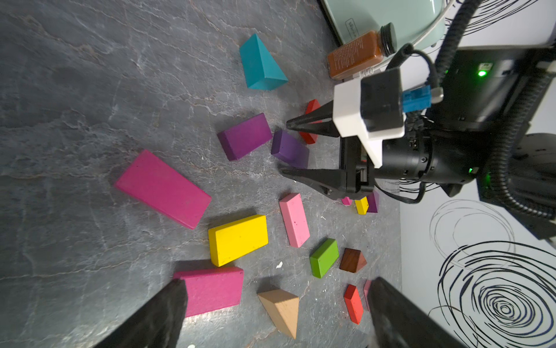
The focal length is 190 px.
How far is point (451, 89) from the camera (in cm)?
17.2
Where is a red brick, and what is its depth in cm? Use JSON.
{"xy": [311, 139], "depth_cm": 29.1}
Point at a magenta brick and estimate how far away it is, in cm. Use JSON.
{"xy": [210, 289], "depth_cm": 16.2}
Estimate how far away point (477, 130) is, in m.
0.175
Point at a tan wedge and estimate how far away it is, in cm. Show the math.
Position in the image: (282, 311)
Edge pixels: (271, 319), (299, 302)
Size in the image = sqrt((299 - 271)**2 + (319 - 302)**2) = 33 px
True size ~ 3.5 cm
Distance from the camera = focal length * true size / size in the image = 190 * 3.5 / 33 = 20.2 cm
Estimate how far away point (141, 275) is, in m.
0.140
